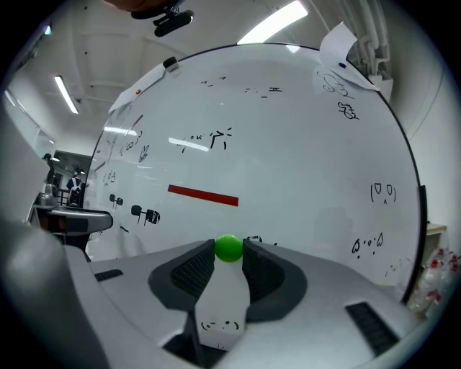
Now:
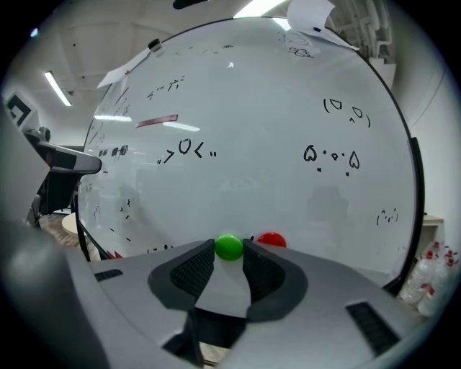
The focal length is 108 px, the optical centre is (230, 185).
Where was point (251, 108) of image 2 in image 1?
[322, 205]
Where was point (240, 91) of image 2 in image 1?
[310, 180]
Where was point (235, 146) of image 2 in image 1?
[308, 249]
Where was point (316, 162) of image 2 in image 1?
[358, 251]
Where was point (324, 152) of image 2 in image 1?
[364, 242]
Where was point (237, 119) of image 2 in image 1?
[310, 219]
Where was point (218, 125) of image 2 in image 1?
[292, 225]
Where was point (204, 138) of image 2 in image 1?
[278, 238]
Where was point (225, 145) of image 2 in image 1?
[299, 248]
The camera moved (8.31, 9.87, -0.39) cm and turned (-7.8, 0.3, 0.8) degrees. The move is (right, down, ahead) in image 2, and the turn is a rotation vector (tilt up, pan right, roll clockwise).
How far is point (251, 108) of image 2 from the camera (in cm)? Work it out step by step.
In image 1: (322, 205)
Lens distortion: too large to triangulate
Depth by eye ≈ 11.1 cm
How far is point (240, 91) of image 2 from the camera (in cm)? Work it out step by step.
In image 1: (310, 180)
Lens distortion: too large to triangulate
Depth by eye ≈ 11.6 cm
